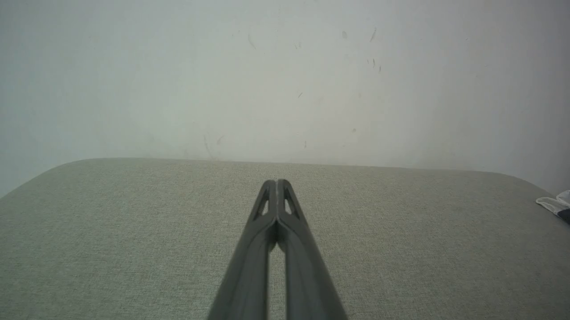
Looking through the camera, the point at <514, 107> is about 21.8 inches away.
Depth comparison of the point at <331, 56> and the point at <119, 209>: the farther is the point at <331, 56>.
From the camera's viewpoint, the closer of the point at <351, 42> and the point at <417, 134> is the point at <351, 42>.
The image puts the point at <172, 212> at a depth of 11.4 inches.
As the crow flies, the point at <172, 212> to the point at <360, 21> is 19.7 inches.
The point at <360, 21> is at a depth of 17.9 inches.
